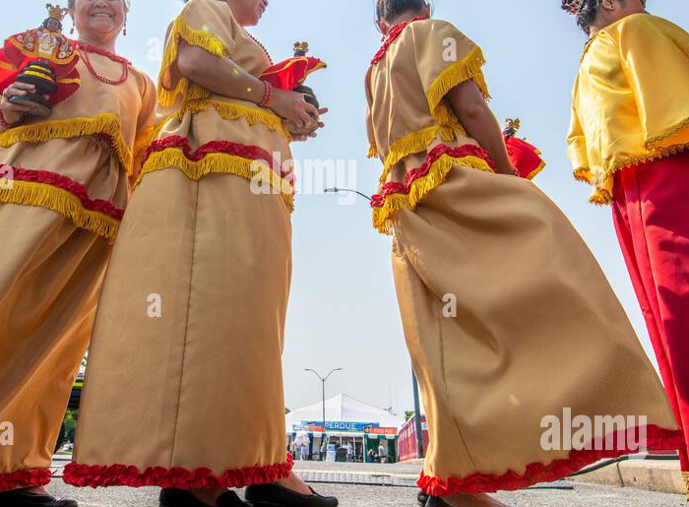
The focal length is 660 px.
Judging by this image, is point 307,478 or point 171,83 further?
point 307,478

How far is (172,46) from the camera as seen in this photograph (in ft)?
8.19

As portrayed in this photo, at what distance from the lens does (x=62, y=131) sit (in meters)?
2.43

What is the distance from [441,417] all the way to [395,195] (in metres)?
0.89

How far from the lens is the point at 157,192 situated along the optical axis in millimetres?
2278

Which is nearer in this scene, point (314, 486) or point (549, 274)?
point (549, 274)

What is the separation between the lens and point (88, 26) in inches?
112

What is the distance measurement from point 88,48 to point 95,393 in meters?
1.54

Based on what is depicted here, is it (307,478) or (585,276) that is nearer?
(585,276)

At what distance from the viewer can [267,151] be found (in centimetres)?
244

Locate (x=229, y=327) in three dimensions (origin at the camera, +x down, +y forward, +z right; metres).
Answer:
(0.23, 2.09, -0.37)

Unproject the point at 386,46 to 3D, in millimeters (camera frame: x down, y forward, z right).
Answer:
(-905, 2841, 177)

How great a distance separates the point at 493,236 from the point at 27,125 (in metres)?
1.81

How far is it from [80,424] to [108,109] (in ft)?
4.08

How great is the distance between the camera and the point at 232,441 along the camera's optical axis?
6.50 feet

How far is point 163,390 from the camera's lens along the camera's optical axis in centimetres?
199

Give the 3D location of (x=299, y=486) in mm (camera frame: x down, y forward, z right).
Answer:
(880, 2523, -176)

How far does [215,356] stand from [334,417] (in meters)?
31.2

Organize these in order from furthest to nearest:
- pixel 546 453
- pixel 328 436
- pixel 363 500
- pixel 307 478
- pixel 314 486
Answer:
pixel 328 436 > pixel 307 478 > pixel 314 486 > pixel 363 500 > pixel 546 453

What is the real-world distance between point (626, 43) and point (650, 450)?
1.60m

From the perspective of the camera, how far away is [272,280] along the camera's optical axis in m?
2.24

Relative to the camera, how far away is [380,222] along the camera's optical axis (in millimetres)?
2778

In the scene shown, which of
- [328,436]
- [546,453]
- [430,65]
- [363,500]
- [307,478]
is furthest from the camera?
[328,436]
